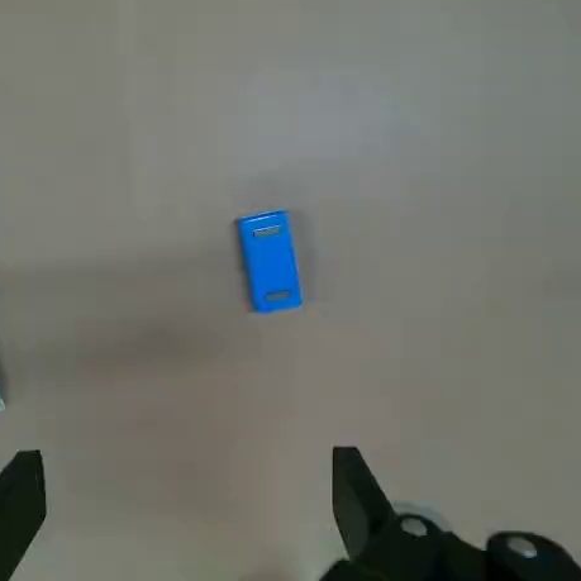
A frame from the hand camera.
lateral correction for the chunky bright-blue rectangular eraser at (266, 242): Right
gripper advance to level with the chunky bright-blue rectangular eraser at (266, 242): 38.7 cm
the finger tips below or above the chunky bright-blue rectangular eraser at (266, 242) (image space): Below
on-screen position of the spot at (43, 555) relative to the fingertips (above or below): Below
